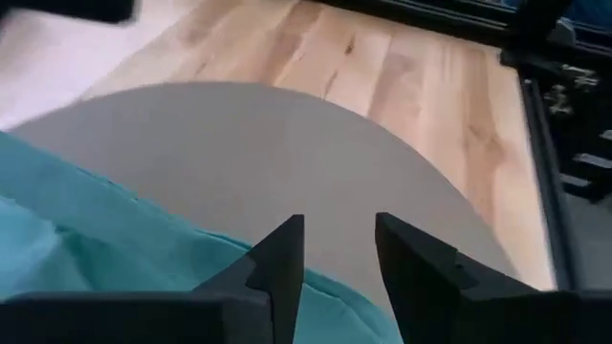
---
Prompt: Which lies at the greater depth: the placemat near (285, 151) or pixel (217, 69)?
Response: pixel (217, 69)

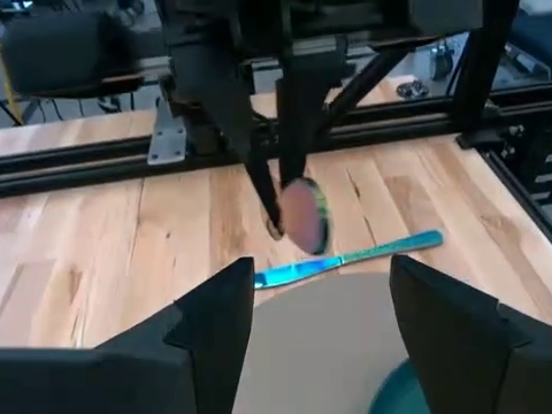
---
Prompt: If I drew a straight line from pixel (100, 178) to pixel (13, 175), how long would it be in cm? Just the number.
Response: 13.2

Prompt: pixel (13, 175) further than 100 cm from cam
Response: No

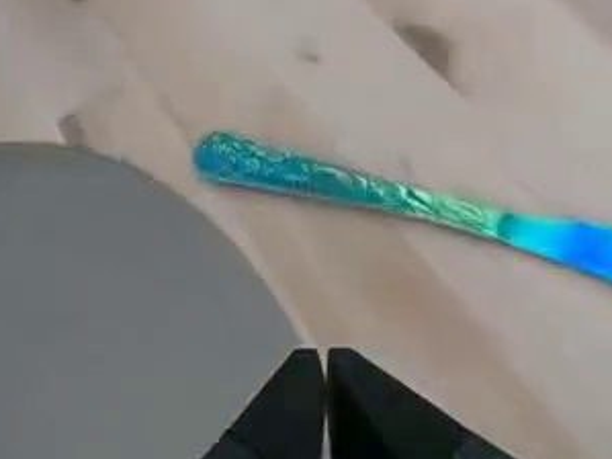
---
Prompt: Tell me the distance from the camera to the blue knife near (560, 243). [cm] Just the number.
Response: 20.2

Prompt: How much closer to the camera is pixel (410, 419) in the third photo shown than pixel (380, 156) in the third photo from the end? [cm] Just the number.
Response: 16.4

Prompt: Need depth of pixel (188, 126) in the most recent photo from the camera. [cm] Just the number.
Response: 26.5

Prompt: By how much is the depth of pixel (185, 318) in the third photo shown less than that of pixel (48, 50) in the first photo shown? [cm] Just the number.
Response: 4.3

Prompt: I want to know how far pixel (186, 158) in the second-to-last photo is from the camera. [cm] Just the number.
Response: 51.5

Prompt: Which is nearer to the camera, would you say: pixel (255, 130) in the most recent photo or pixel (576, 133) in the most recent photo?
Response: pixel (576, 133) in the most recent photo

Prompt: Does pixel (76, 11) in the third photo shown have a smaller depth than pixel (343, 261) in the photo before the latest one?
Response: Yes

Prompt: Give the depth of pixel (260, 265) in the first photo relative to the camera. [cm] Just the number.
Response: 6.7

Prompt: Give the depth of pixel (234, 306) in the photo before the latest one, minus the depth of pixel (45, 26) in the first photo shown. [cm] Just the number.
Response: -21.9

